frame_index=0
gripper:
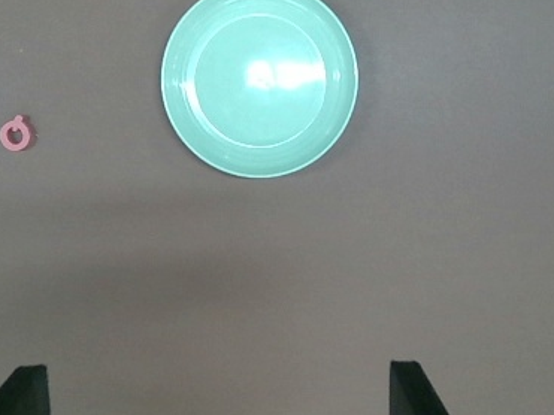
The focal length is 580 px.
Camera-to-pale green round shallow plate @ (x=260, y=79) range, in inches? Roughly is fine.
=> 23
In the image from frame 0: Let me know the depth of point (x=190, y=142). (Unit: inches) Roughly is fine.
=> 23
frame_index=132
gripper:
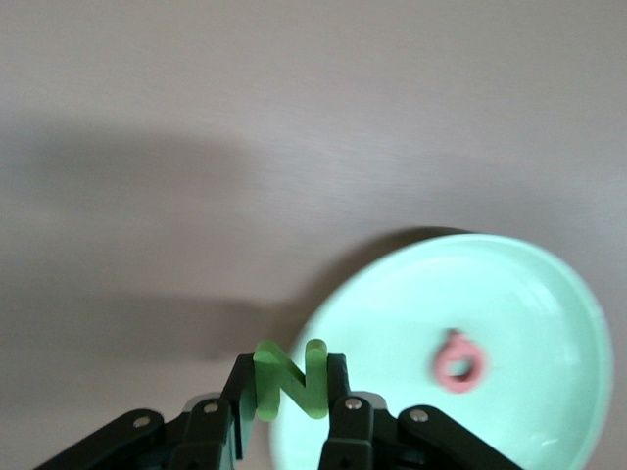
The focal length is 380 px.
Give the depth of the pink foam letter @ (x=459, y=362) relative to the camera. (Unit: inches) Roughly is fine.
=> 9
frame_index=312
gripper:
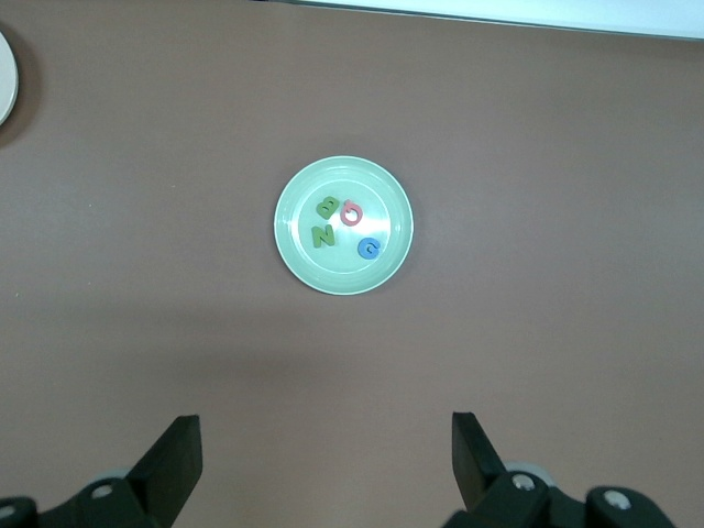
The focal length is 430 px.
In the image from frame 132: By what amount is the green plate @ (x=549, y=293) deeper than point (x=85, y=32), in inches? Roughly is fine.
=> 2
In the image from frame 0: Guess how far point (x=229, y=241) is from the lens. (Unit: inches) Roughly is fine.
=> 24
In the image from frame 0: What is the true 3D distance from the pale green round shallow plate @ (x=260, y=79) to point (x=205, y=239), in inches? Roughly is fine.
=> 7
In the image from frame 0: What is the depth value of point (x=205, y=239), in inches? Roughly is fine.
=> 24
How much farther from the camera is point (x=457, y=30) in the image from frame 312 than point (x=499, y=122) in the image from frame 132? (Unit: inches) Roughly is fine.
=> 17
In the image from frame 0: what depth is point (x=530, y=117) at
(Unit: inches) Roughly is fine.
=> 24
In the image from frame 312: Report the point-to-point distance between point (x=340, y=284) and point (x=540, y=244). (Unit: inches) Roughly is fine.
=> 12
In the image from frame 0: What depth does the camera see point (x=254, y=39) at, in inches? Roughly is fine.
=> 23
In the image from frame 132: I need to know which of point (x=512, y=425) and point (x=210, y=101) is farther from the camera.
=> point (x=512, y=425)
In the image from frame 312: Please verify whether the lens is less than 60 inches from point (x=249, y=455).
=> Yes.
